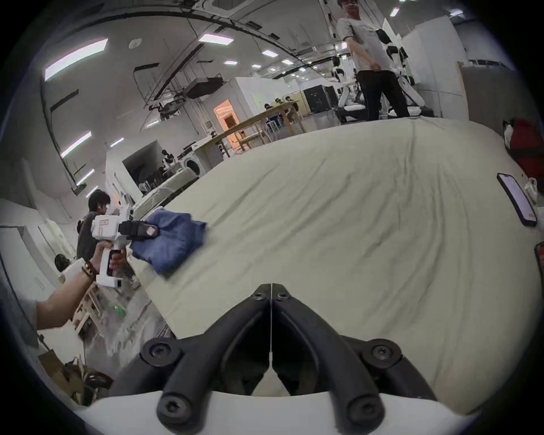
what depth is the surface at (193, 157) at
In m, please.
About 2.512 m.
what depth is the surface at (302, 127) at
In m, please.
About 2.216 m.
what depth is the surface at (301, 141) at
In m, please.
About 0.793 m.
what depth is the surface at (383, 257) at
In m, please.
About 0.160 m.
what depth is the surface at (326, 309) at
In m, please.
About 0.146 m.
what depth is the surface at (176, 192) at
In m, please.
About 1.827 m.
